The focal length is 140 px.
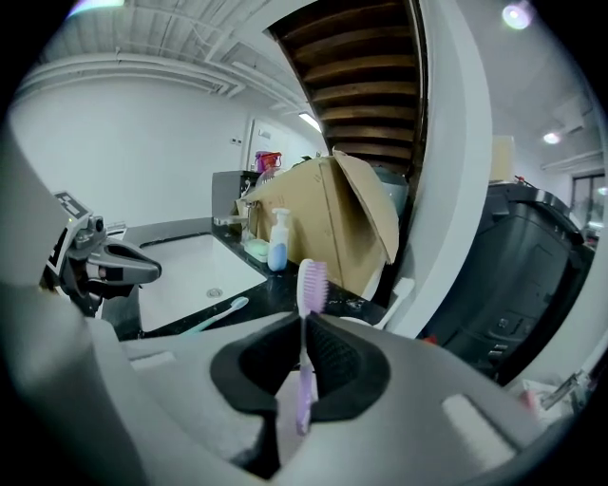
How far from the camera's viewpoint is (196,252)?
50.1 cm

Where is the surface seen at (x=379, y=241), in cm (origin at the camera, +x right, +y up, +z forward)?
(14.7, 0.2, 26.6)

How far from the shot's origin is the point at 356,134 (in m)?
1.502

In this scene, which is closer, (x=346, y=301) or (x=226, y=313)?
(x=226, y=313)

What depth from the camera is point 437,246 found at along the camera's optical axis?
0.400m

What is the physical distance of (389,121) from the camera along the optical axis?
1170 mm

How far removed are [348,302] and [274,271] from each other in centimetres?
21.1

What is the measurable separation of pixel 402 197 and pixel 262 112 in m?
2.743

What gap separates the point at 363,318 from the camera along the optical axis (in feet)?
0.896

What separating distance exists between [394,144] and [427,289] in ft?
6.031

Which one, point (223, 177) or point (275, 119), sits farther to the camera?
point (275, 119)

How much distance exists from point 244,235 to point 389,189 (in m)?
1.134

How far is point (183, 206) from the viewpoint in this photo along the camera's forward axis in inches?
69.04

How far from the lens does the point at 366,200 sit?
26.0 cm

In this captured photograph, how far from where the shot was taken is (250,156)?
89.46 inches

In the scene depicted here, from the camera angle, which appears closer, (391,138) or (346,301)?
(346,301)

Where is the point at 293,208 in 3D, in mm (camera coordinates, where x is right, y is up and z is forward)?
(-33, 92, 376)

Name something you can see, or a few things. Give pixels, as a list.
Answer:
- purple toothbrush [311,285]
